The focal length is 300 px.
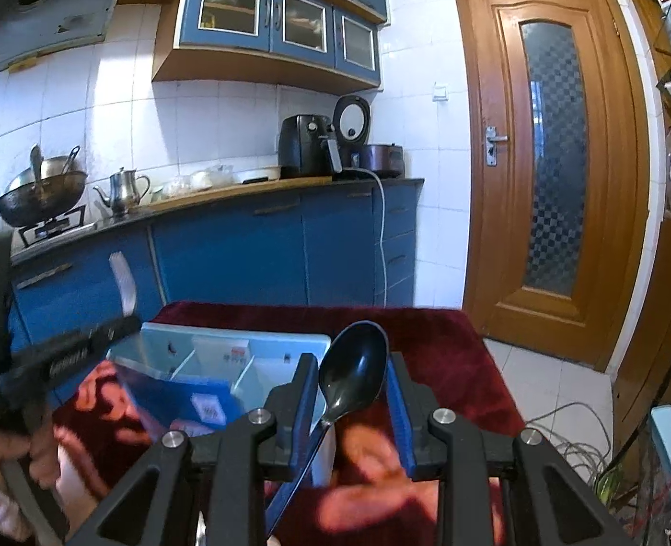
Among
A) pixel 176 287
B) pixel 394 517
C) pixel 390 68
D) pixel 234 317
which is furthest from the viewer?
pixel 390 68

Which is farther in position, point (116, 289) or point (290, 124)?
point (290, 124)

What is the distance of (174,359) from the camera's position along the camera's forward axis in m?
0.244

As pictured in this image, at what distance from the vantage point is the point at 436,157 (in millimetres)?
1310

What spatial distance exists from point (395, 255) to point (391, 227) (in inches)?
5.75

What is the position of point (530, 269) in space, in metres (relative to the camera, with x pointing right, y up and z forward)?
(0.890, 0.026, 1.131)

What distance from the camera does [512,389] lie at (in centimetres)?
99.5

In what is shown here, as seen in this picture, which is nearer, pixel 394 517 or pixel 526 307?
pixel 394 517

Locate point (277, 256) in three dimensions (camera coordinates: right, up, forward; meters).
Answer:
(-0.175, 0.049, 0.875)

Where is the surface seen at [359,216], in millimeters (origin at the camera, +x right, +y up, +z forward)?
(91, 221, 1126)

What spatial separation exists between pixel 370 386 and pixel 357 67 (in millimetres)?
1522

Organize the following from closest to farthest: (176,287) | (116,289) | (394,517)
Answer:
(394,517) → (116,289) → (176,287)

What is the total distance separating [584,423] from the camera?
0.706m

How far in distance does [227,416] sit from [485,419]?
239mm

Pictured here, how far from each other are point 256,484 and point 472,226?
4.620 ft

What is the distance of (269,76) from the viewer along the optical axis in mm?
1096

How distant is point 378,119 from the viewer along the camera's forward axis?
145.2cm

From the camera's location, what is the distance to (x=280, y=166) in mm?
1194

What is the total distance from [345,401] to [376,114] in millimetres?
1645

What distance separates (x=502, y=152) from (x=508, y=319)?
0.789 m

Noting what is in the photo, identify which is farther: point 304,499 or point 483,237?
point 483,237

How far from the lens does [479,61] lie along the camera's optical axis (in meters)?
0.970

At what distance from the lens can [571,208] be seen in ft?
3.052
